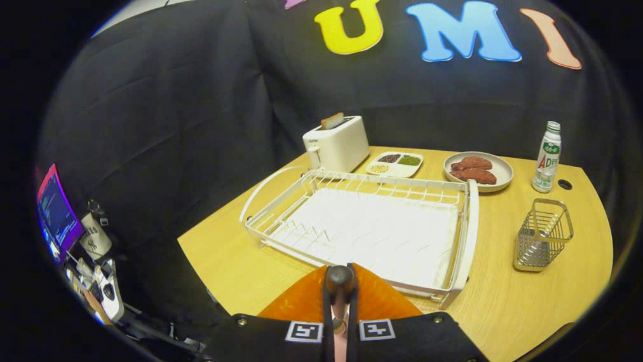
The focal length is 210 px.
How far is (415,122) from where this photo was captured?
686 millimetres

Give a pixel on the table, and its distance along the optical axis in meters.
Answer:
(234,265), 0.385 meters

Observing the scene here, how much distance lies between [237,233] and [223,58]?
3.114ft

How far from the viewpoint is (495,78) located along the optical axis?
0.405 m

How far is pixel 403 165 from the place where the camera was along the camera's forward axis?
59.8 centimetres

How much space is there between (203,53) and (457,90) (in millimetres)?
1117

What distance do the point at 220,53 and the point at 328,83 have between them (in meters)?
0.607

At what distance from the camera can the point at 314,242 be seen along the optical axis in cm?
38.5

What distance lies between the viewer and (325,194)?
549 mm

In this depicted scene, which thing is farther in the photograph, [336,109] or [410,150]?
[336,109]

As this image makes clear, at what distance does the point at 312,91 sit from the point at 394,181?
687 millimetres

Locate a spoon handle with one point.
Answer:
(340, 278)

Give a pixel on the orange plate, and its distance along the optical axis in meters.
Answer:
(310,303), 0.086 meters

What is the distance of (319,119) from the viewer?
3.116 ft

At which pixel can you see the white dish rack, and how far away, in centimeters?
(367, 227), 39.0 centimeters

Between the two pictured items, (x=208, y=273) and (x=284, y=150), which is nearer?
(x=208, y=273)

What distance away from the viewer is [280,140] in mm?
1164

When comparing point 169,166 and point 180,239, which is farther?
point 169,166

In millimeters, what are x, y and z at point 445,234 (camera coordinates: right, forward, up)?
(217, 310, -109)

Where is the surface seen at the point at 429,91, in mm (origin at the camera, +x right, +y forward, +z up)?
(367, 591, 363)

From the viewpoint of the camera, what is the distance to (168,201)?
77.2cm

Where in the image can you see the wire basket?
(542, 235)
